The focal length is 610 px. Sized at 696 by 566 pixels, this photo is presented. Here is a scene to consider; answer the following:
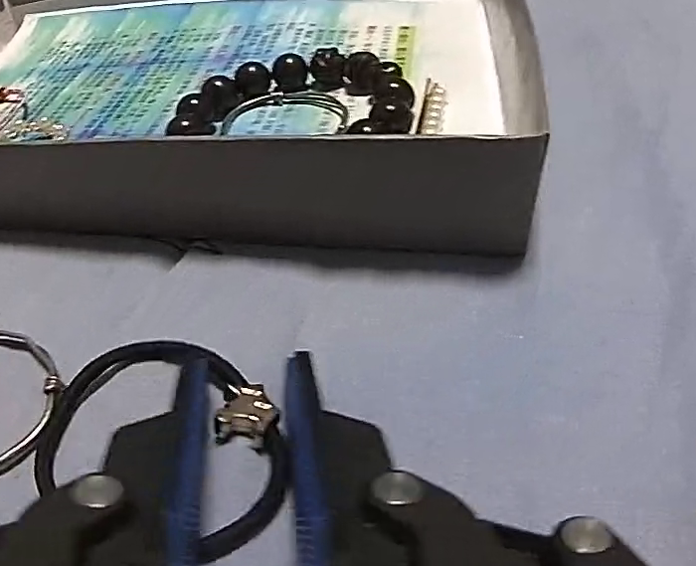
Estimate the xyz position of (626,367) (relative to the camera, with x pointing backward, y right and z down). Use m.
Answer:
(-0.125, 0.062, 0.019)

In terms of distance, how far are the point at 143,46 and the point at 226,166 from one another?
0.17m

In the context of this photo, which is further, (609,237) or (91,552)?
(609,237)

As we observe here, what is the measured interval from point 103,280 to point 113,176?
28 millimetres

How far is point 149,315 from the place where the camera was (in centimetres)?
14.5

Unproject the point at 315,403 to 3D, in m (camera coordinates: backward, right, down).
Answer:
(-0.107, -0.005, 0.021)

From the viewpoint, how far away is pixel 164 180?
0.15 metres

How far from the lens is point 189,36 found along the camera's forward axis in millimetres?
275

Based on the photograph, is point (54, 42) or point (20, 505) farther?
point (54, 42)

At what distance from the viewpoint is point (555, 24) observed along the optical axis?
0.26 metres

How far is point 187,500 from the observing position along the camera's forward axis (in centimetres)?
8.0

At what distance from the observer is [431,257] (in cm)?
15.5

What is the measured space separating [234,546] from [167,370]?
0.04 m

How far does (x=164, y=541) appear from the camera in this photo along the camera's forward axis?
0.07 meters

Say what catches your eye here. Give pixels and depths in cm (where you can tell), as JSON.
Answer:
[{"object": "black cord", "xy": [138, 353]}, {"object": "black bead bracelet", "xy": [298, 71]}, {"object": "blue-green printed sheet", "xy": [199, 41], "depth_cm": 27.0}]

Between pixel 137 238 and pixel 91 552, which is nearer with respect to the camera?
pixel 91 552

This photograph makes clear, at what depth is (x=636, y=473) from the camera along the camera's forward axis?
10.7cm

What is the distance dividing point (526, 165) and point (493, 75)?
0.10 meters
